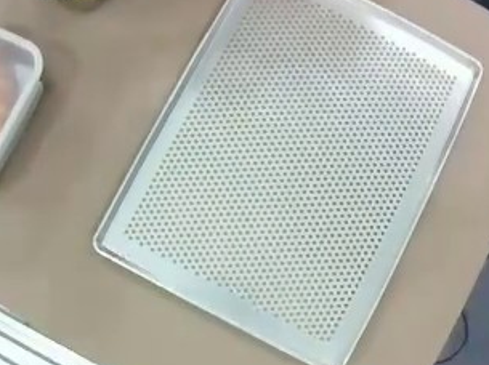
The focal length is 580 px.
[request] What's the z-distance of the perforated metal tray from the camera (millimetres)?
[reply] 631
[request] Let's figure out how wide the perforated metal tray is. Give it in millimetres.
[reply] 308
